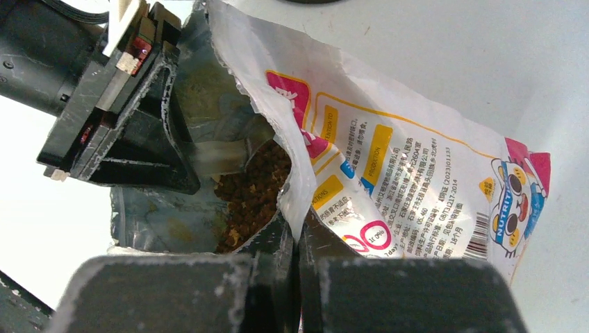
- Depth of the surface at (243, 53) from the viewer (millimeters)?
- 159 millimeters
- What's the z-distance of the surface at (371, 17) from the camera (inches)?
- 12.7 inches
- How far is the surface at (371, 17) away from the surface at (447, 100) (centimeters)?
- 12.3 centimeters
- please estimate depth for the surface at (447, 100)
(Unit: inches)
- 12.8 inches
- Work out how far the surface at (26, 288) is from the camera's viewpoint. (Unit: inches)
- 13.5 inches
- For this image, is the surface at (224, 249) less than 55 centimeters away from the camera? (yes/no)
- Yes
